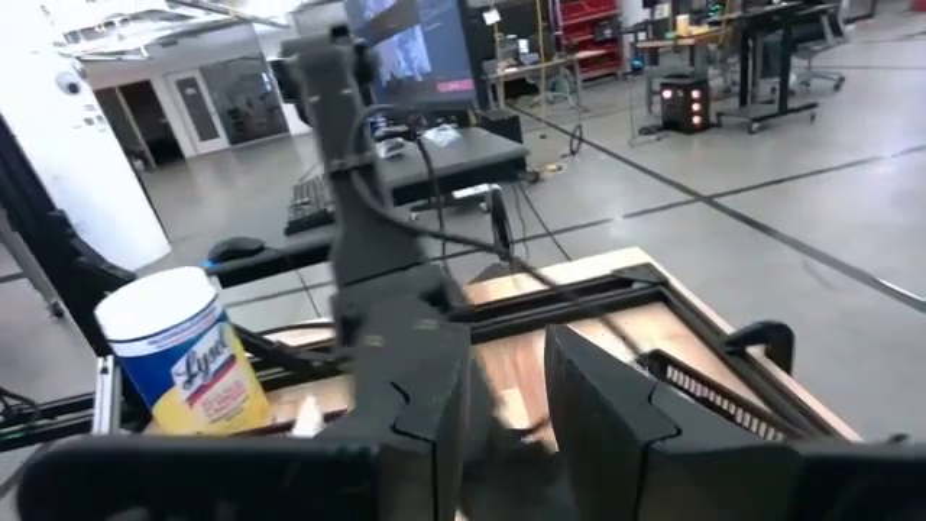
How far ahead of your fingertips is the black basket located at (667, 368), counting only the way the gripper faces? Close to 0.30 m.
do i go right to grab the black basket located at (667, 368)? yes
